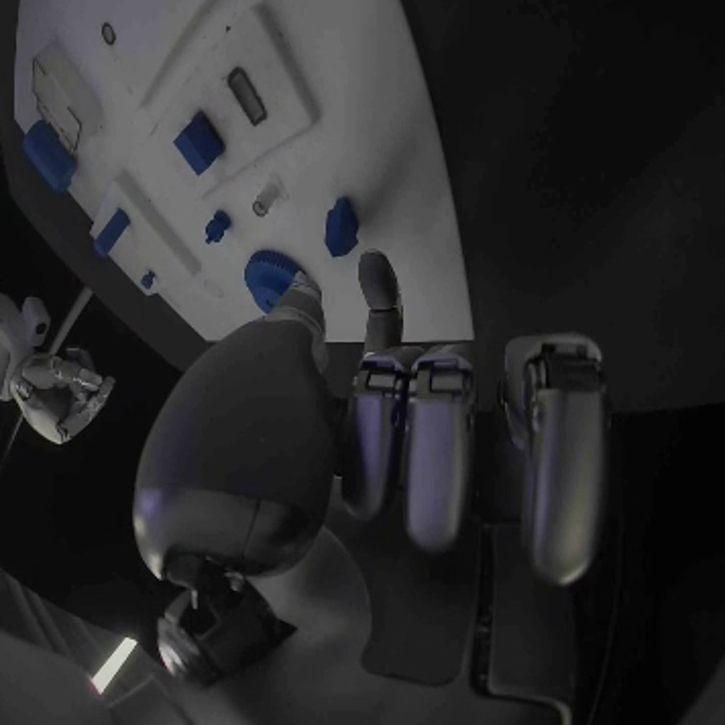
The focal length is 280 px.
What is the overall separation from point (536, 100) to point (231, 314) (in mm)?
323

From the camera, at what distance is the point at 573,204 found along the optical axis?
11.1cm

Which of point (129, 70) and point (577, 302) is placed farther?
point (577, 302)

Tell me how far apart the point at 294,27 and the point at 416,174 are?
0.263 ft

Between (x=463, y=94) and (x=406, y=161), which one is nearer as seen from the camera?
(x=463, y=94)

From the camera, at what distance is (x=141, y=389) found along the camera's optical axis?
3.146ft

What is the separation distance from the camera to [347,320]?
9.45 inches

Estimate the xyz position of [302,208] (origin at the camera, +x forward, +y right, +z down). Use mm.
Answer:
(158, -37, -76)

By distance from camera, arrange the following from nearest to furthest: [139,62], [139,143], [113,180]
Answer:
[139,62]
[139,143]
[113,180]

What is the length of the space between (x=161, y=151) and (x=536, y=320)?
27.7 centimetres

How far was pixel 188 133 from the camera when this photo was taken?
10.3 centimetres

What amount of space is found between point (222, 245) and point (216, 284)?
6.3cm

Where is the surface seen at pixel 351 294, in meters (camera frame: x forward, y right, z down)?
(0.211, -0.009, -0.042)

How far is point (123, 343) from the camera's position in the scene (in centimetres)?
93.3

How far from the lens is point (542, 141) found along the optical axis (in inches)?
3.76

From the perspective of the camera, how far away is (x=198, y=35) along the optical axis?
0.080m

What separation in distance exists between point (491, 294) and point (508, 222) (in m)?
0.048

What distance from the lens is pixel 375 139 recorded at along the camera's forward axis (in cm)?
11.4

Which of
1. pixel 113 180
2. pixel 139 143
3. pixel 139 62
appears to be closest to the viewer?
pixel 139 62

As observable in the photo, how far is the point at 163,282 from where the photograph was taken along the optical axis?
0.255 m

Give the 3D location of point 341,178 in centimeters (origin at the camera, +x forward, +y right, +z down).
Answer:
(13.6, -1.1, -7.9)

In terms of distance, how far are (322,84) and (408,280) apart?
0.365 feet

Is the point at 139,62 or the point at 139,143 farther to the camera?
the point at 139,143
